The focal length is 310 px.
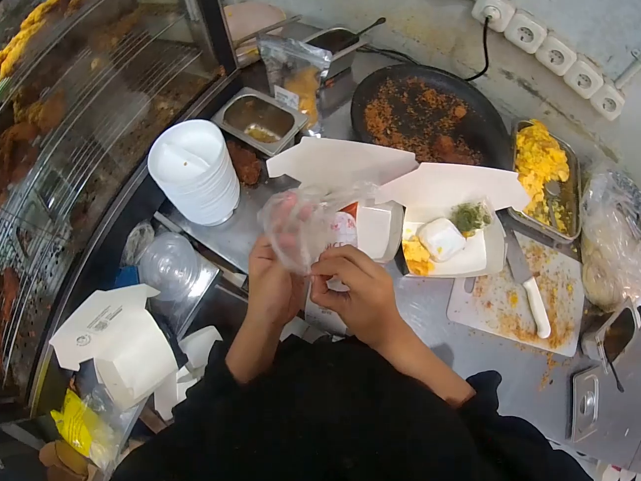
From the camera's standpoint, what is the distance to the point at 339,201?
1.119 ft

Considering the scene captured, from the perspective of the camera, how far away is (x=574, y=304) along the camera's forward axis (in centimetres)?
51.3

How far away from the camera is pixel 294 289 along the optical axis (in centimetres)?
32.8

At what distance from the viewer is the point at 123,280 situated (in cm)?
52.0

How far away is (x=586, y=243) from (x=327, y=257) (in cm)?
65.4

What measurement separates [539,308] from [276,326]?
0.525m

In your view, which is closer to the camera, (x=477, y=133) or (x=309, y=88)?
(x=309, y=88)

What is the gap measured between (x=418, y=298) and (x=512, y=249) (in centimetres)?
24.0

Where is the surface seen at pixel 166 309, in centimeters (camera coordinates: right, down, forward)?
(-30.0, 12.8, 52.2)

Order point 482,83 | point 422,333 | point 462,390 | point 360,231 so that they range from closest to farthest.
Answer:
point 462,390 → point 422,333 → point 360,231 → point 482,83

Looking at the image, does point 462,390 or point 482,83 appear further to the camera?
point 482,83

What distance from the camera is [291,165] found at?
502 millimetres

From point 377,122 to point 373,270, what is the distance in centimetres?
41.4

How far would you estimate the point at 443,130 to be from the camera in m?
0.607

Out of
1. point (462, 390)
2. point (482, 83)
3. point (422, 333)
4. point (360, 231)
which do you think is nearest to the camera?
point (462, 390)

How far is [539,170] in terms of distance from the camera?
514mm

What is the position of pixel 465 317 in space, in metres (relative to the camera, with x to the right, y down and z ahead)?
(0.276, 0.144, 0.518)

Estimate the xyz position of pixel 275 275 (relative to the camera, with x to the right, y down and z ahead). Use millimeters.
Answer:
(-45, 35, 303)

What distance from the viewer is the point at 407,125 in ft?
1.995

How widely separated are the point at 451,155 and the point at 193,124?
0.487m

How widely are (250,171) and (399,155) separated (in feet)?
1.000

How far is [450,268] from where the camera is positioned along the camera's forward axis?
21.37 inches

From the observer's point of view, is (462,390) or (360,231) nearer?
(462,390)
